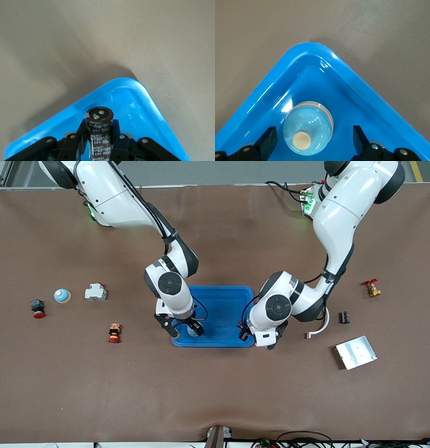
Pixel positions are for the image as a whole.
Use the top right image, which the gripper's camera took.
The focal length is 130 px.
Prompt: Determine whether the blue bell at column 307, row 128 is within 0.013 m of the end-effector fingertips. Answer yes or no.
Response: No.

